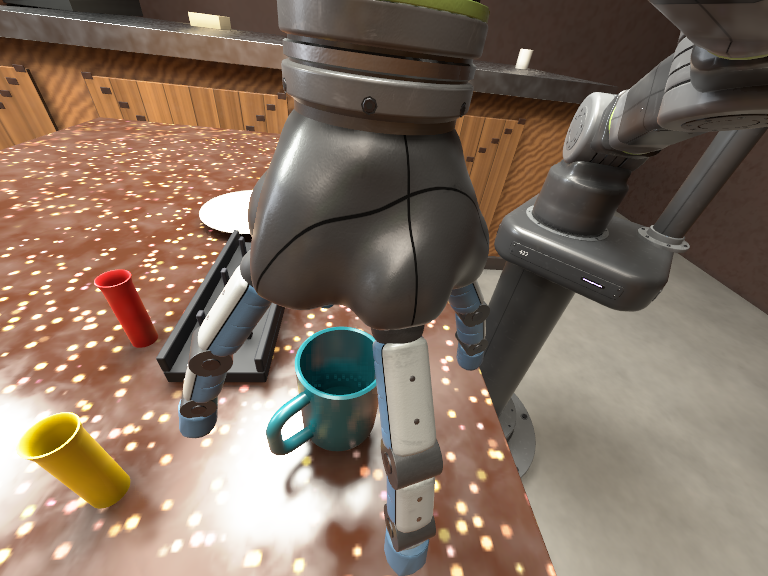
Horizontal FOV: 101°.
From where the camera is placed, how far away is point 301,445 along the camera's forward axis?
0.977 ft

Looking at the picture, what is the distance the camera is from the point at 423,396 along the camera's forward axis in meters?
0.109

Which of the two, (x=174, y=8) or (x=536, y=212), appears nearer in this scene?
(x=536, y=212)

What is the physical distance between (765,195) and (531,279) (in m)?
2.532

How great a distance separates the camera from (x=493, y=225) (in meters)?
1.876

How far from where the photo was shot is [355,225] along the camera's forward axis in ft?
0.305

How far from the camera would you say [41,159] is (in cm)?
74.1

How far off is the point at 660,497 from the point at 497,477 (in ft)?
4.072

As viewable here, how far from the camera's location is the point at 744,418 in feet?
4.427

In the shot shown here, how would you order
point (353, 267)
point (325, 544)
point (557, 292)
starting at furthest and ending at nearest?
point (557, 292) > point (325, 544) > point (353, 267)

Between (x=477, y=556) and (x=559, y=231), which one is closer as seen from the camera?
(x=477, y=556)

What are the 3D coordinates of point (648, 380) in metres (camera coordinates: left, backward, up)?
(-1.215, -1.460, -0.425)

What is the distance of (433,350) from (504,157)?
1506mm

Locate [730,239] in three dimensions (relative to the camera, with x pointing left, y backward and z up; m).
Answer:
(-2.386, -2.188, 0.334)

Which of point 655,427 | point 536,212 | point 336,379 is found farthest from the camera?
point 655,427

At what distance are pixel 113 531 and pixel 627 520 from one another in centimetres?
134.8

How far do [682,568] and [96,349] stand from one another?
1503 mm

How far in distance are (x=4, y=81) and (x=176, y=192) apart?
1.374m

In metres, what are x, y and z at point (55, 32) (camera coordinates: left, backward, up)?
(1.201, -1.162, 0.934)

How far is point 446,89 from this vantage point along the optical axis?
0.274 ft

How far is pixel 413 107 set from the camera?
0.269ft

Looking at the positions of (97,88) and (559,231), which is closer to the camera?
(559,231)

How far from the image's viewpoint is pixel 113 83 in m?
1.300
